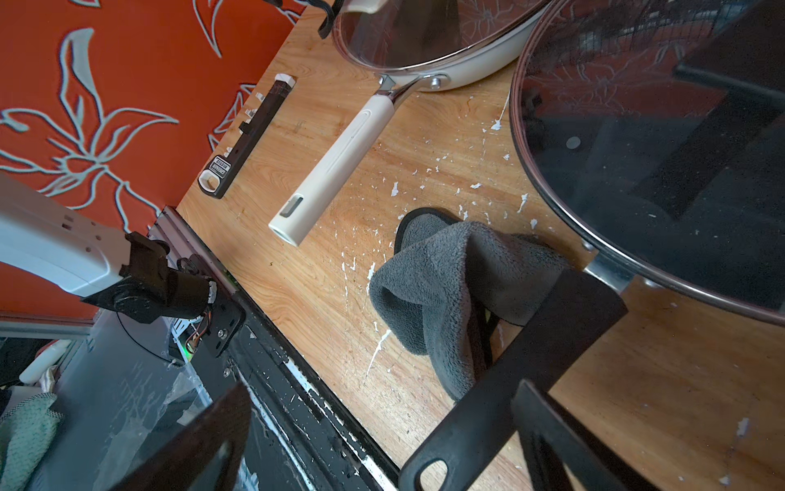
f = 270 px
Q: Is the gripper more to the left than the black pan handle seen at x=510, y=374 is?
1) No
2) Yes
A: 2
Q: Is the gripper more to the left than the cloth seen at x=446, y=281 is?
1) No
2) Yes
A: 2
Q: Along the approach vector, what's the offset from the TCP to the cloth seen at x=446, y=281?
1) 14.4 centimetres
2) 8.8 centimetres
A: 2
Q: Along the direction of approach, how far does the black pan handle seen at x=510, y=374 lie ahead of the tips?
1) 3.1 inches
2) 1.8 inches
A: 2
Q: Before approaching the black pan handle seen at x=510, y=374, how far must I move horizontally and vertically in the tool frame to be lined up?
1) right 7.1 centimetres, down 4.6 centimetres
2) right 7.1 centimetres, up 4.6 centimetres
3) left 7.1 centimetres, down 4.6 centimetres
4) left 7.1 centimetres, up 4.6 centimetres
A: 1
